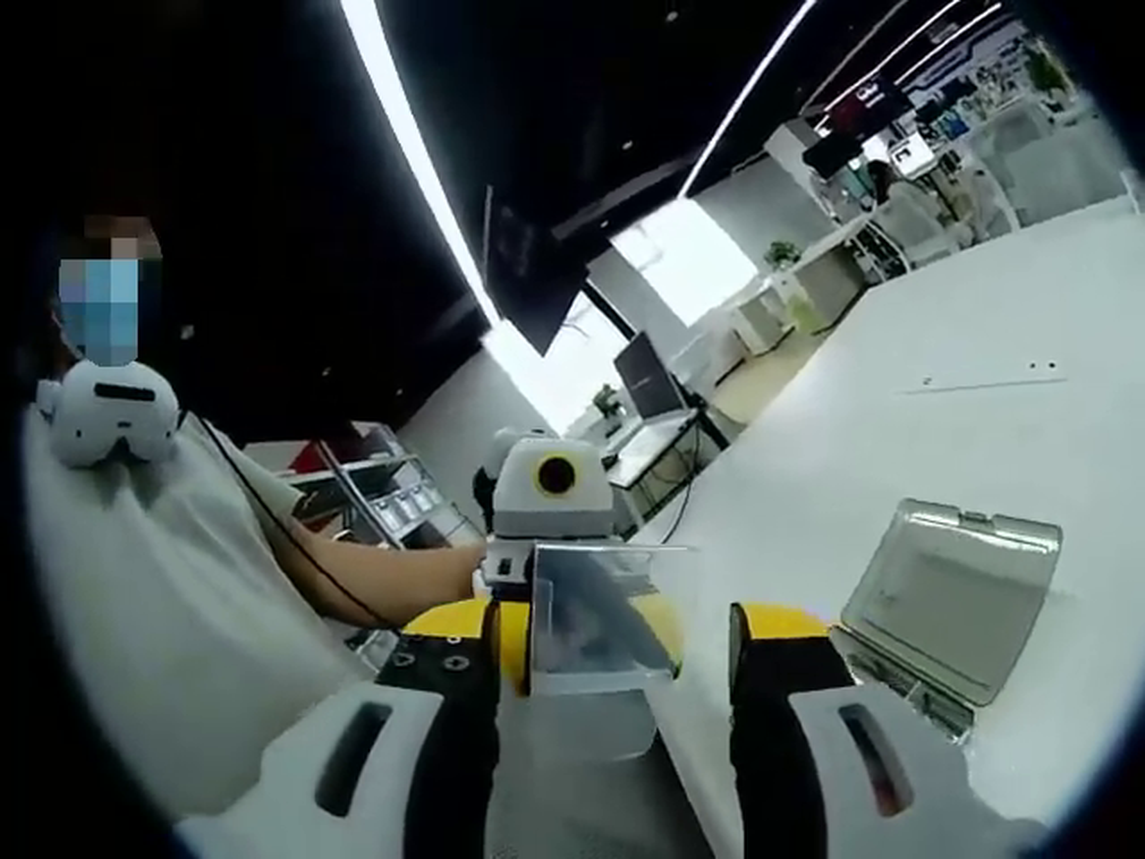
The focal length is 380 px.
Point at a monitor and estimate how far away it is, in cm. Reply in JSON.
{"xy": [646, 376], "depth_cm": 104.0}
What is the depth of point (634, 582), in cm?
11.2
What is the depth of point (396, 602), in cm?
29.9
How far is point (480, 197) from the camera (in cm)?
247.8
